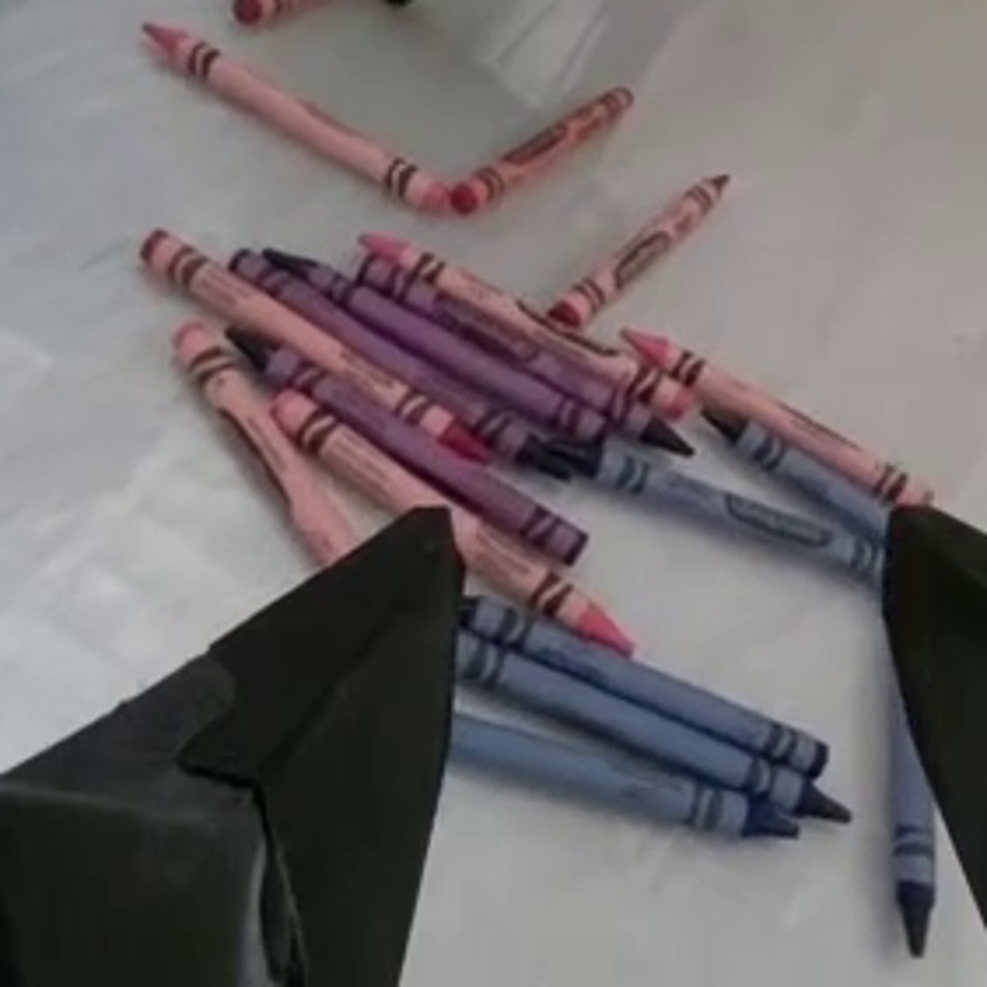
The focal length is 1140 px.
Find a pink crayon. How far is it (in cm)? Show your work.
Pixel: (281, 110)
Edge pixels: (146, 31), (446, 205)
Span in pixels = √((446 - 146)² + (205 - 31)²) = 347 px
True span ≈ 9.4 cm
Distance = focal length × true span / span in pixels = 1140 × 9.4 / 347 = 30.9 cm
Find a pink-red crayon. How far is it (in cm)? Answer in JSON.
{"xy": [715, 386], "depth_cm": 29.5}
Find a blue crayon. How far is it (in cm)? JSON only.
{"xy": [491, 747], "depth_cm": 21.3}
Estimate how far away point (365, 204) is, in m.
0.30
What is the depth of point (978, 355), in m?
0.36
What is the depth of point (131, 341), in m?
0.25
